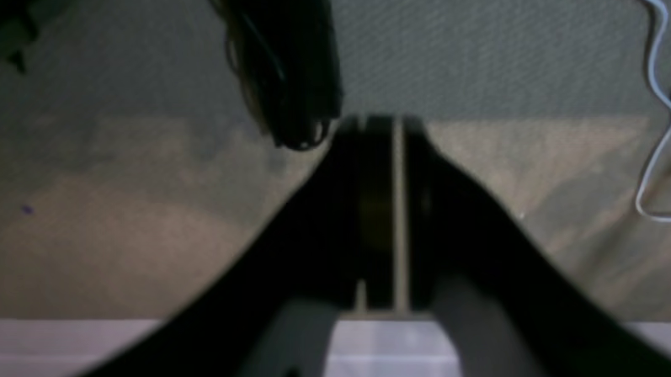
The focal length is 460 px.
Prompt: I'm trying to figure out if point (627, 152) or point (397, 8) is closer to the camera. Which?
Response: Point (397, 8)

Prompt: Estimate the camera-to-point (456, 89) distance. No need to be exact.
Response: About 0.56 m

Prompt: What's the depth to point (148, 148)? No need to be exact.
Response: About 0.65 m

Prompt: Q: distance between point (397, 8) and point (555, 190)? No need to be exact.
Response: About 0.36 m

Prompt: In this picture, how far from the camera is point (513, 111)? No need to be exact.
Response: About 0.57 m

